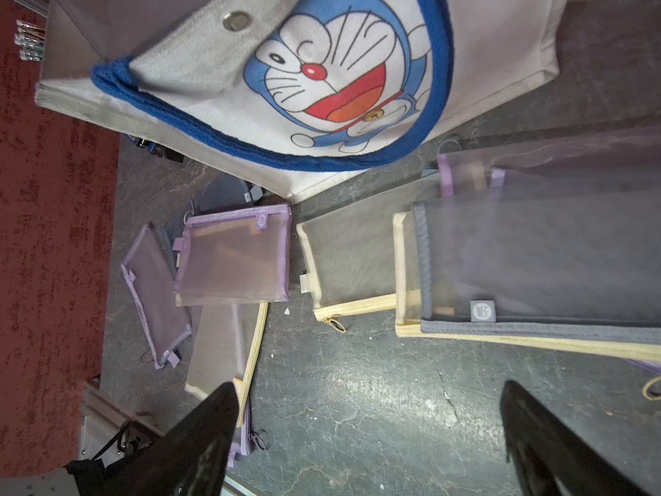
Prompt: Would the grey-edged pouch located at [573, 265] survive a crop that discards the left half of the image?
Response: yes

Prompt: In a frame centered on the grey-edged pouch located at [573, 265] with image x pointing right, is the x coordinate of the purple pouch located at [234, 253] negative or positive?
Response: negative

